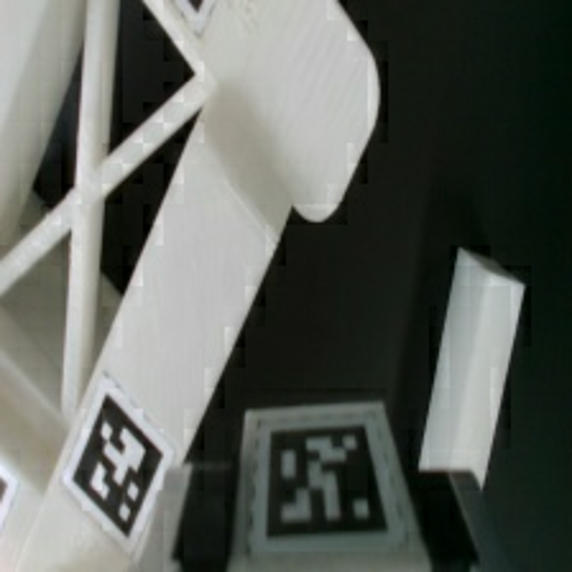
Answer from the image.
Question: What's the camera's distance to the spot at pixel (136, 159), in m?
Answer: 0.118 m

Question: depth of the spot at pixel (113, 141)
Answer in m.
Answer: 0.205 m

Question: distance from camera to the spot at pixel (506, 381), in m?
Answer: 0.236 m

